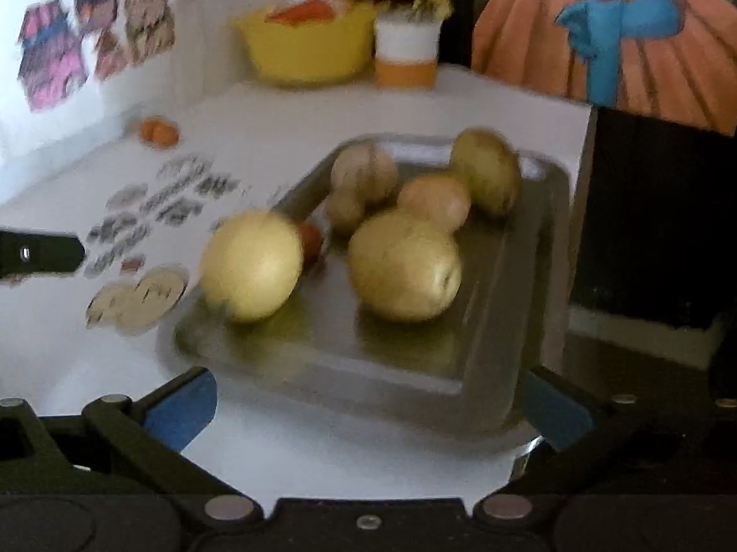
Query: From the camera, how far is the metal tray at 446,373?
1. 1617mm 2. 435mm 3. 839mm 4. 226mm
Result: 4
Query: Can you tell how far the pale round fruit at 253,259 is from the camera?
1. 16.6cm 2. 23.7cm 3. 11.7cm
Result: 2
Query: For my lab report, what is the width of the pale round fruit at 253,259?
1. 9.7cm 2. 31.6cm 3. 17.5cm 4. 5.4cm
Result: 4
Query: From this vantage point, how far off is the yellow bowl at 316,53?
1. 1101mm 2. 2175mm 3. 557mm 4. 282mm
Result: 3
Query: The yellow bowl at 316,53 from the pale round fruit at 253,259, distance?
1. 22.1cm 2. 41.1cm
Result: 2
